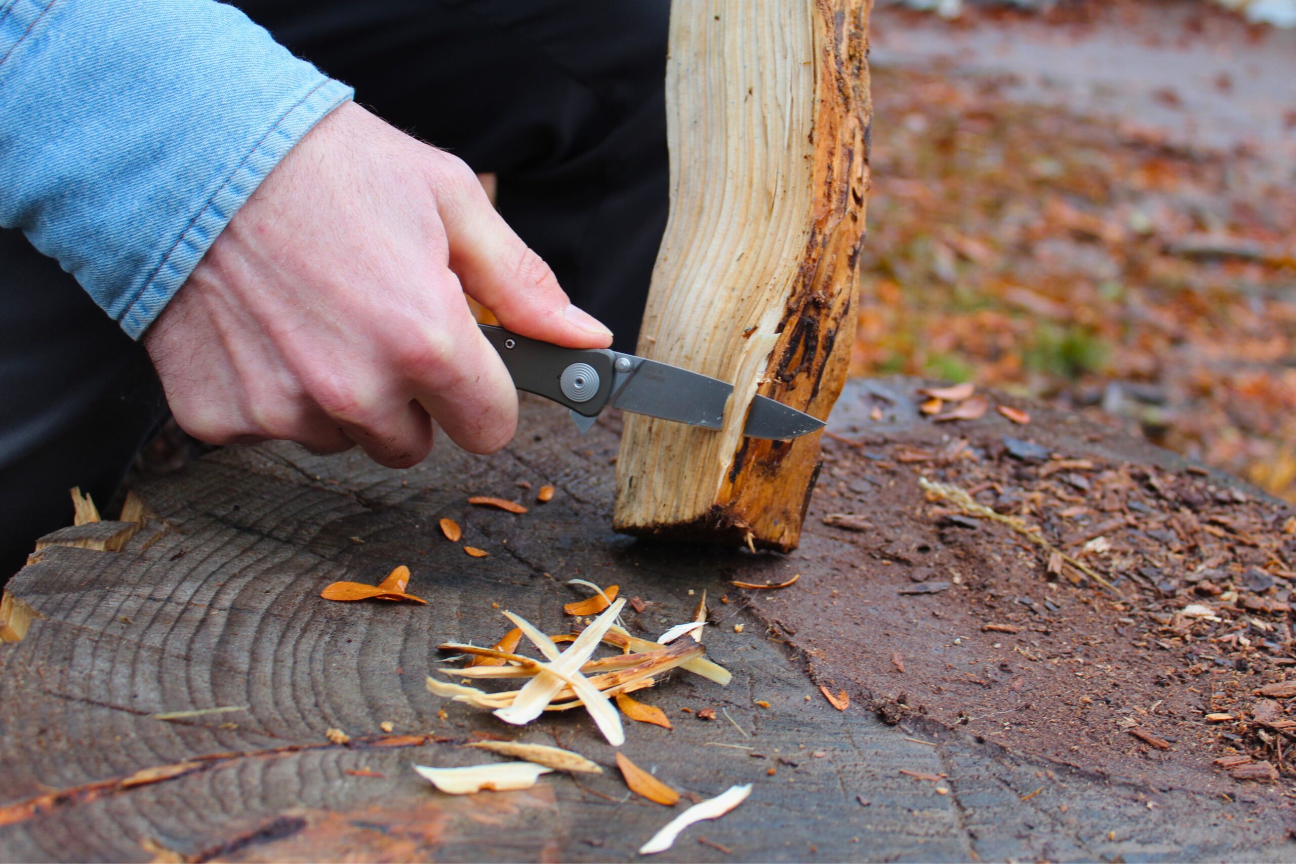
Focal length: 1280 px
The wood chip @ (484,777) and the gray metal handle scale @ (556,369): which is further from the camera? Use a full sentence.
Of the wood chip @ (484,777) and the gray metal handle scale @ (556,369), the one farther from the camera is the gray metal handle scale.
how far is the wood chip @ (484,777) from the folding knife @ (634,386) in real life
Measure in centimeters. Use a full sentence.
Taking depth into account, the folding knife @ (634,386) and the wood chip @ (484,777) are 13.8 cm apart.
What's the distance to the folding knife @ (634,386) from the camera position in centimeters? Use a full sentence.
The folding knife @ (634,386) is at a depth of 40.4 cm.
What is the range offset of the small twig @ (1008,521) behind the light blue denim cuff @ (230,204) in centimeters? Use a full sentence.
From the camera, the small twig @ (1008,521) is more distant than the light blue denim cuff @ (230,204) by 12.0 cm.
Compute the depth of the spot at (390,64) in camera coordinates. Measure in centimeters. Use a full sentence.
The distance from the camera to the spot at (390,64) comes out to 51.4 cm.
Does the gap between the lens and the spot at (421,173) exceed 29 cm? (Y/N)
Y
